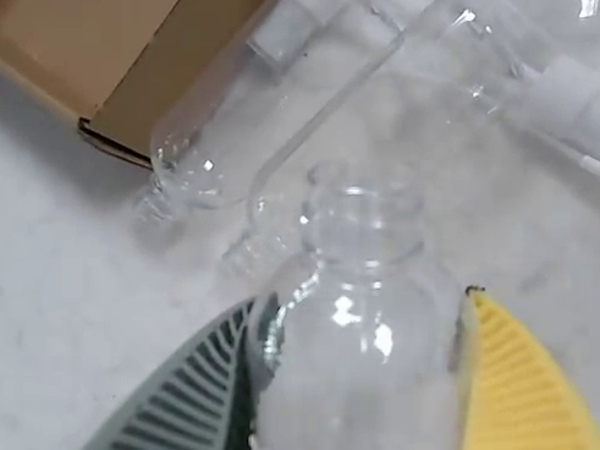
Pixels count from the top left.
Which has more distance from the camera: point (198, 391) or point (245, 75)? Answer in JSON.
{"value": "point (245, 75)"}
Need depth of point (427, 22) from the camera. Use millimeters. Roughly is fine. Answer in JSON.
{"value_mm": 201}
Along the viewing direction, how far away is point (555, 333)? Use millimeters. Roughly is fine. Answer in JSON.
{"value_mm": 167}
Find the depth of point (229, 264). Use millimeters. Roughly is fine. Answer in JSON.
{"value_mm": 209}
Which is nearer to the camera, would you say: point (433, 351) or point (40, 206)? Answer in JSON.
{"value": "point (433, 351)"}
